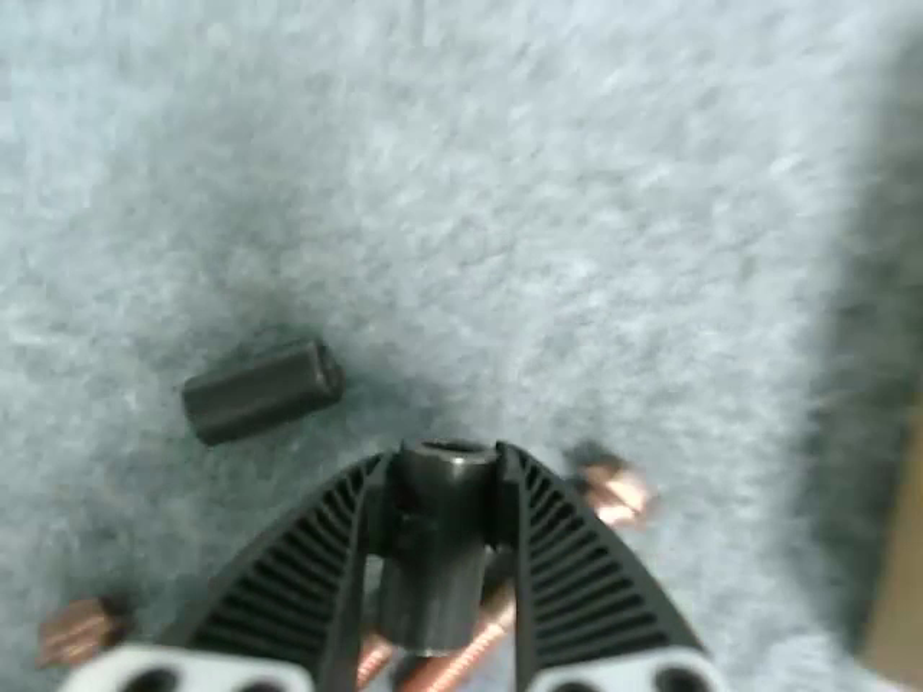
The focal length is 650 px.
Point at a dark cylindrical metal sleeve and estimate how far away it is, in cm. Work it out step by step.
Pixel: (293, 381)
Opposite edges: (188, 418), (337, 366)
Size in pixels = √((337 − 188)² + (418 − 366)²) = 158 px
Physical size ≈ 3.6 cm
Distance from the camera = focal length × physical size / size in pixels = 650 × 3.6 / 158 = 14.8 cm
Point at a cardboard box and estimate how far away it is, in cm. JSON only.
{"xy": [891, 652], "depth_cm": 12.8}
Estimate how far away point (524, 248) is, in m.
0.170
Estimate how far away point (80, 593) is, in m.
0.155
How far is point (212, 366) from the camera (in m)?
0.168
